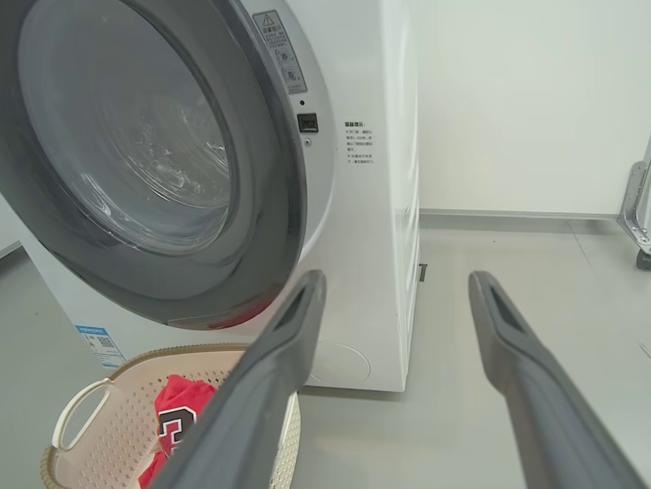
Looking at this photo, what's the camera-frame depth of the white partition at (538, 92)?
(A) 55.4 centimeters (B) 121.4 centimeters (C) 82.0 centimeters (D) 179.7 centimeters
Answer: (C)
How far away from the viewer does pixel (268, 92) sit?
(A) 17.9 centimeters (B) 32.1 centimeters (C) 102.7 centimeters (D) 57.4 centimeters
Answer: (B)
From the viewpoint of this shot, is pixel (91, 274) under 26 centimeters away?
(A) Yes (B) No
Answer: (B)
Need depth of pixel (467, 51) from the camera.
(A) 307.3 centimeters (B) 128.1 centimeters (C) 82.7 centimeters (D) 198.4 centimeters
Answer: (C)
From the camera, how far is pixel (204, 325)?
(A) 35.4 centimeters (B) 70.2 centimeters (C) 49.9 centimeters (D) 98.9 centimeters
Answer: (C)
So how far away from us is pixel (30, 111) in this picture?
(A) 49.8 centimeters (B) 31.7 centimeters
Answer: (A)
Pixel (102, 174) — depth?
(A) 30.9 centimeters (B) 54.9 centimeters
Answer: (B)
